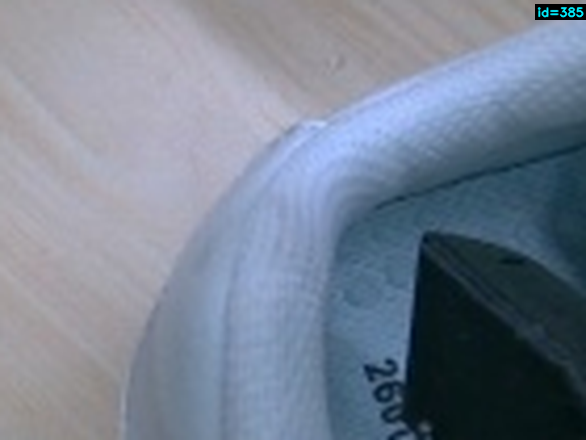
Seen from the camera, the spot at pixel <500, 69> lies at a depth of 112 mm.
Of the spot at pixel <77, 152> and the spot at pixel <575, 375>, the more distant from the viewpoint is the spot at pixel <77, 152>.
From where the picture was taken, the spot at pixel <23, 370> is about 177 mm away.
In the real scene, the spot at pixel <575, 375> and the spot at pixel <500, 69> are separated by 45 mm, point to point.
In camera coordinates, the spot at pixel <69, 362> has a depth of 178 mm.
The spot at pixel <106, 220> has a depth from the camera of 186 mm.
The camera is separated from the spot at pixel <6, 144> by 188 mm.
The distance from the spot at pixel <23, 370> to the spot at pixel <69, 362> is 10 mm.
